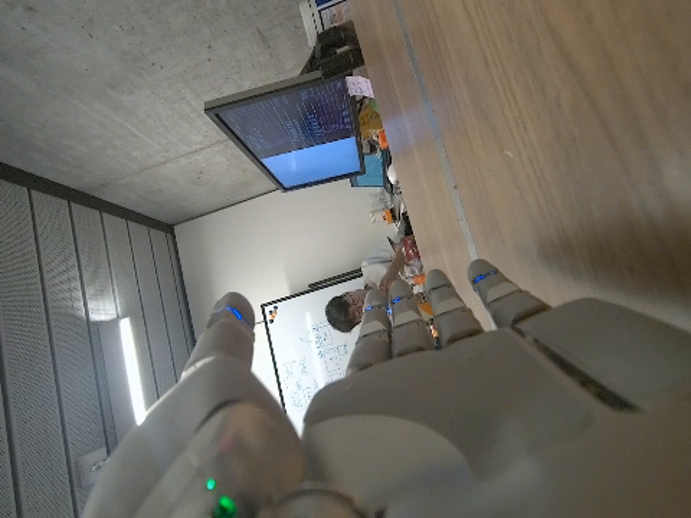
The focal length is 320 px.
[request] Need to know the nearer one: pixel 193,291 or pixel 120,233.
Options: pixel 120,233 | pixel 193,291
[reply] pixel 120,233
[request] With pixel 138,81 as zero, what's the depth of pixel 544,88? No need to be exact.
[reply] -4 feet.
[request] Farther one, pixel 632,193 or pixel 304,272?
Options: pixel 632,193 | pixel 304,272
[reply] pixel 304,272
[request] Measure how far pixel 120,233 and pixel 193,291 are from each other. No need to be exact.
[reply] 2 feet.
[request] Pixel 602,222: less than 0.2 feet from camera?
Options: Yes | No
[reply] No
